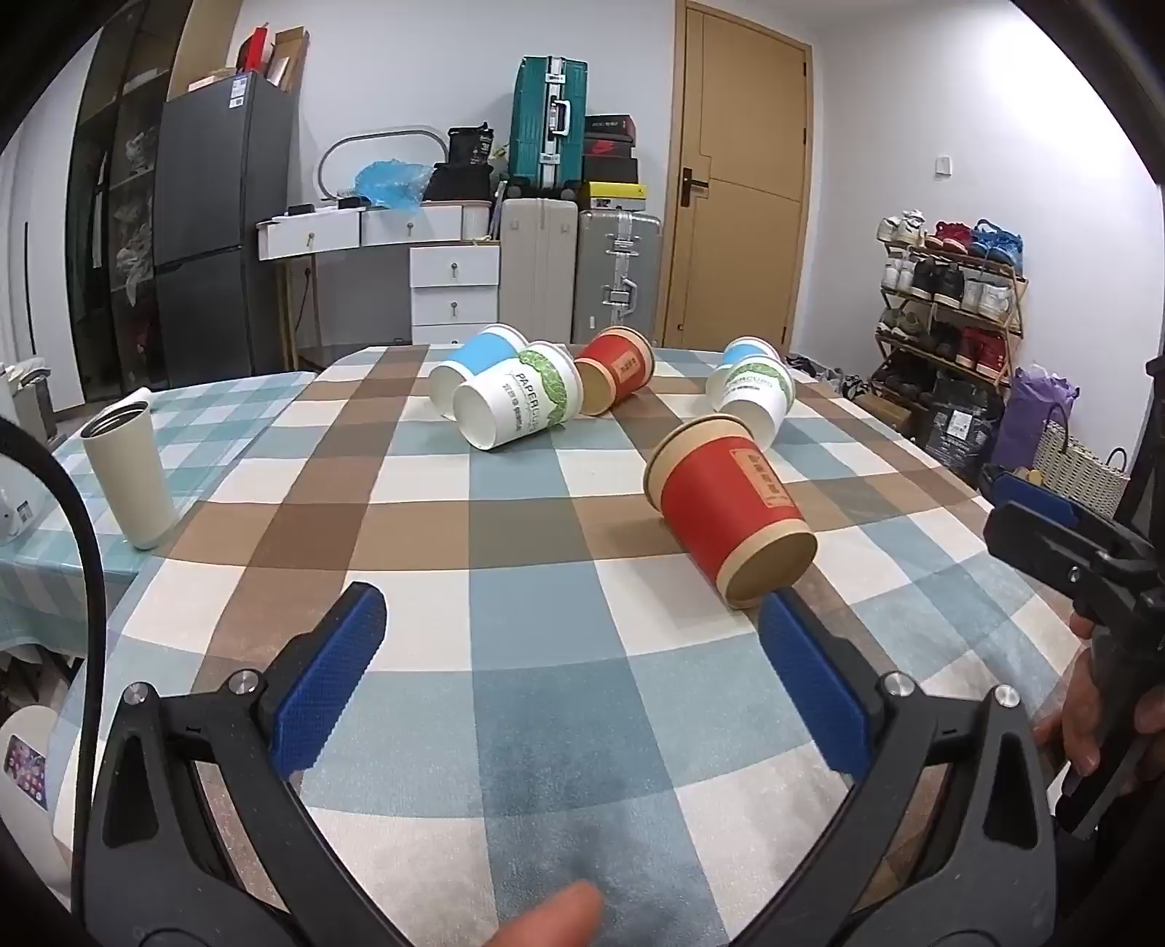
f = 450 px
[request] Can you tell me if the white cup at (528, 393) is right or left of the shoe rack at (887, 343) in this shot?
[reply] Left.
[request] Depth from the camera, the red-and-kraft paper cup at (713, 484) as reference: is the white cup at (528, 393) farther or closer?
[reply] Farther.
[request] Is the width of the white cup at (528, 393) shorter than 4.6 inches? Yes or no?
[reply] Yes.
[request] where is the red-and-kraft paper cup at (713, 484) relative to the shoe rack at (887, 343) in camera left/right, up/down, forward/back terms?
[reply] 54.5 inches left / 21.6 inches down / 56.6 inches back.
